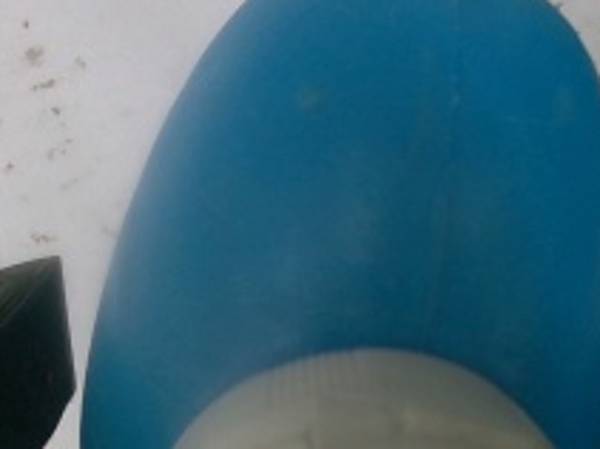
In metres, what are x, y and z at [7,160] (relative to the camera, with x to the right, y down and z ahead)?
(-0.101, -0.022, 0.208)

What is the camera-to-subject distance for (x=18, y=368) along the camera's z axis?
0.265 feet

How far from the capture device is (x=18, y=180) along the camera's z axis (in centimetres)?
21.0

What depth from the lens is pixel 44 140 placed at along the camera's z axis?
0.21 m

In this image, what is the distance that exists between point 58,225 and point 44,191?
0.51 inches

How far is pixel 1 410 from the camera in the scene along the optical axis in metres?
0.08

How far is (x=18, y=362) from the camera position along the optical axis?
0.08 meters

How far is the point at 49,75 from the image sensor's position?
0.669ft

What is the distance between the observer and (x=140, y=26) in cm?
20.5

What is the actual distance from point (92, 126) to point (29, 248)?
0.05 metres

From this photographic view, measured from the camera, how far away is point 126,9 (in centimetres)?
20.4

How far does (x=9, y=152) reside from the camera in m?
0.21

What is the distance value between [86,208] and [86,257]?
0.058 ft

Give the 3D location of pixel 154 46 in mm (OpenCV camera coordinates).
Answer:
(-49, -60, 207)

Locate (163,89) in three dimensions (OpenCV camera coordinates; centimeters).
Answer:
(-4.7, -4.6, 21.0)
